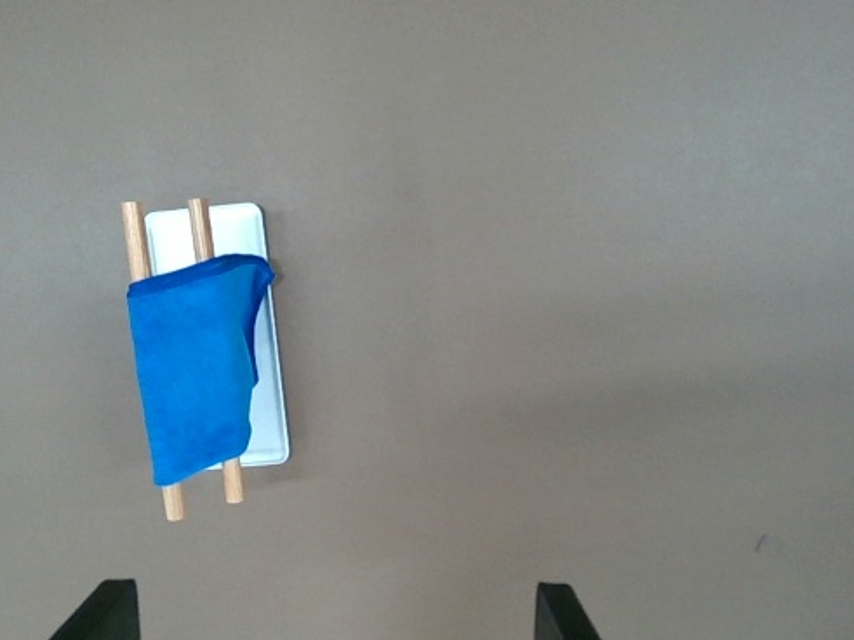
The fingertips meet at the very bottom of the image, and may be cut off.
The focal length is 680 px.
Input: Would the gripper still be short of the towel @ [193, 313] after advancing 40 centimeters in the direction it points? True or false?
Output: False
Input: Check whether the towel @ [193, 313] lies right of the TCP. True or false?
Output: False
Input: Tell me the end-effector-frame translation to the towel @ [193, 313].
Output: Left 12.7 centimeters, up 7.4 centimeters, forward 33.9 centimeters
